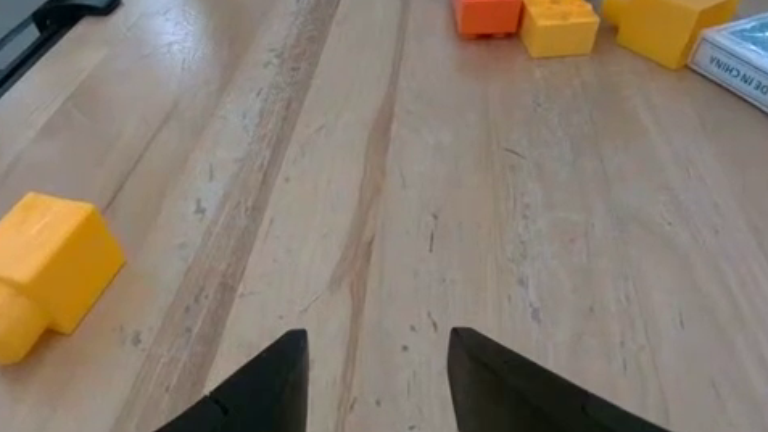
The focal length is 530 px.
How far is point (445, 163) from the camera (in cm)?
23.3
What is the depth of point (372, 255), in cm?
20.1
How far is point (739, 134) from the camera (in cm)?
23.0
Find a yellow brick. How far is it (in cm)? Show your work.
Position in the image: (561, 21)
Endpoints: (523, 14), (591, 9)
Apparent size = sqrt((591 - 523)**2 + (14 - 9)**2) = 68 px
Actual size ~ 3.4 cm
Depth = focal length * actual size / apparent size = 530 * 3.4 / 68 = 26.5 cm
